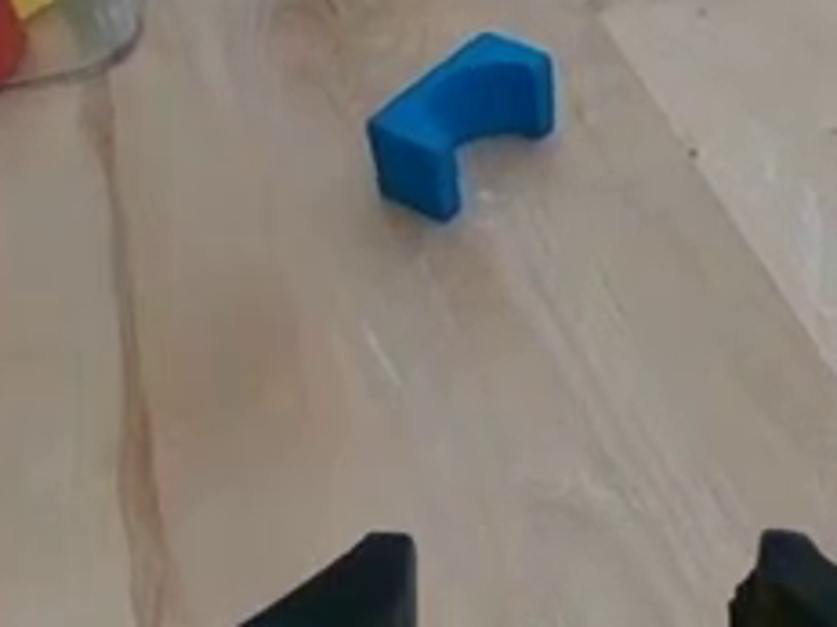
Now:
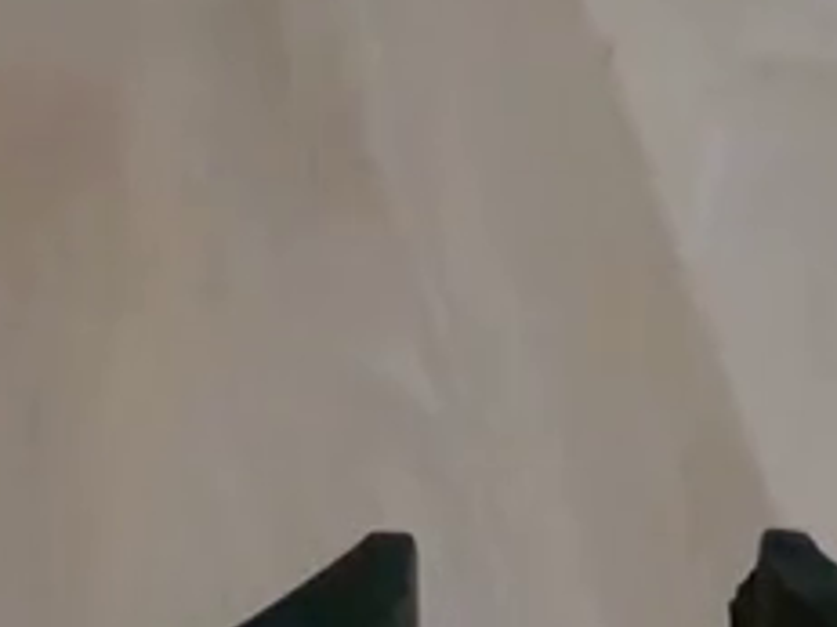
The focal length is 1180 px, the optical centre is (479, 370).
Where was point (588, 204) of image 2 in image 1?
[710, 296]
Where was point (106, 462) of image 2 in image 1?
hidden
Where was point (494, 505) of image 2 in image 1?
[684, 584]
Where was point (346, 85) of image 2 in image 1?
[473, 241]
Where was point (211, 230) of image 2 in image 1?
[387, 395]
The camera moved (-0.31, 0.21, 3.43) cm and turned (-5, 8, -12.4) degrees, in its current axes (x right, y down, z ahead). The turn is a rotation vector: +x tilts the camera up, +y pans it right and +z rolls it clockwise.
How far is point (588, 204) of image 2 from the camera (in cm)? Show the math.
In image 1: (710, 296)
Lens distortion: small
Without the rotation = (710, 296) rotated by (5, -8, 12.4) degrees = (566, 228)
Parallax in y = 228 - 204 = 24 px
Pixels from centre = 228 - 370 = -142 px
Depth = (focal length * move down - pixels from centre * move ahead) / parallax = (1180 * 0.21 - (-142) * 3.43) / 24 = (247.8 - (-487.06)) / 24 = 734.86 / 24 = 30.6 cm
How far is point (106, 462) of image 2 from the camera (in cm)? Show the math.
In image 1: hidden, so can't triangulate
Estimated depth: about 24.9 cm
